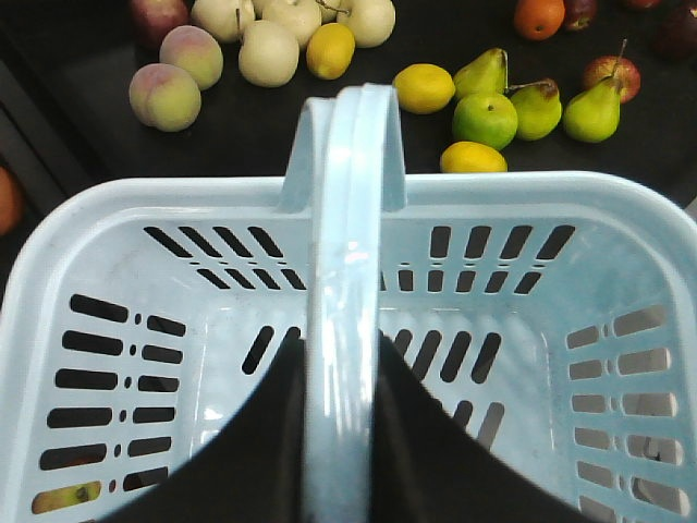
[request] Point to the basket, then give the depth in mm.
[reply] <99, 252>, 241 millimetres
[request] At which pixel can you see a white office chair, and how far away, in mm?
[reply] This photo doesn't show any white office chair.
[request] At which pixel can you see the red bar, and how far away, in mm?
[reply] I can't tell, because I don't see any red bar.
[request] which is deeper the spot at <373, 50> or the spot at <212, 363>
Tell me briefly.
[reply] The spot at <373, 50> is farther.
